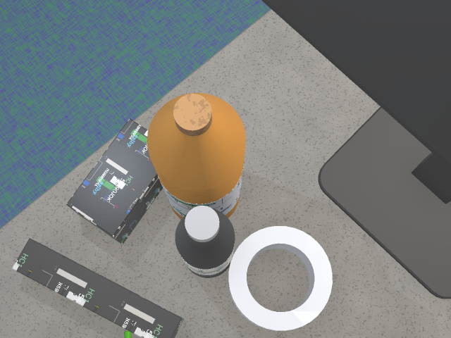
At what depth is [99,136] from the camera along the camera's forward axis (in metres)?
1.547

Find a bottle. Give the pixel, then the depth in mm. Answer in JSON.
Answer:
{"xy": [198, 153], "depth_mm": 567}

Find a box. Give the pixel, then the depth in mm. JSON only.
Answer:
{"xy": [119, 185], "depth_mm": 762}

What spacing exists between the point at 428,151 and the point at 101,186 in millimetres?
395

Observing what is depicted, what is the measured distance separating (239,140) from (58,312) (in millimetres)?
349

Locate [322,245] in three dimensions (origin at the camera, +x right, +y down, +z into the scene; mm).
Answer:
(116, 91, 822)

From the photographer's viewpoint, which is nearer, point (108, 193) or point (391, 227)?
point (108, 193)

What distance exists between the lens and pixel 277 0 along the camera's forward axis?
72.7cm

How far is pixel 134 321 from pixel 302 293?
0.200m

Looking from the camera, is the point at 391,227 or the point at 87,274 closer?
the point at 87,274

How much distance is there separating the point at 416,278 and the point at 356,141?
0.585 ft

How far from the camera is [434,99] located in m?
0.629

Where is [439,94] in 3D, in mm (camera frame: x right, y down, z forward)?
(192, -67, 615)

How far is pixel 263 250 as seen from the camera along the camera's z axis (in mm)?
808

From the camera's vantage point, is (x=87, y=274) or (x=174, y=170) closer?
(x=174, y=170)

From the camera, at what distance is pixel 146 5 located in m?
1.622

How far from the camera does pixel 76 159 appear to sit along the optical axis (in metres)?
1.535

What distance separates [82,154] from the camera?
1537 mm

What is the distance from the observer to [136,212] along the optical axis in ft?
2.568
